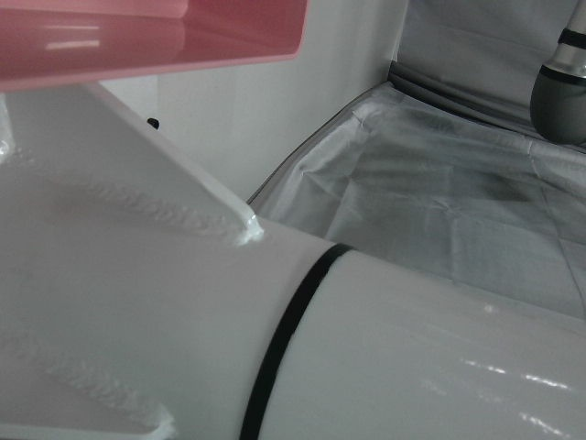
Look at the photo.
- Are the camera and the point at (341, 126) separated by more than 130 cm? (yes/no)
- no
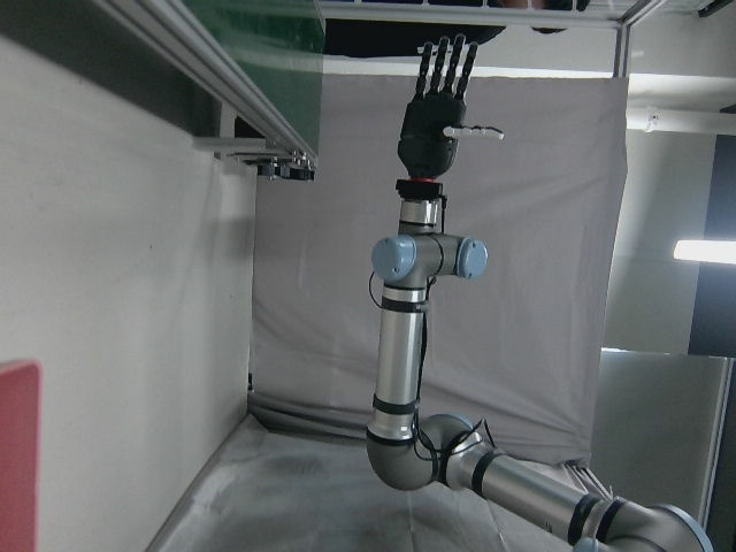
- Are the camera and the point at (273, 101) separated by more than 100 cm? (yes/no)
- no
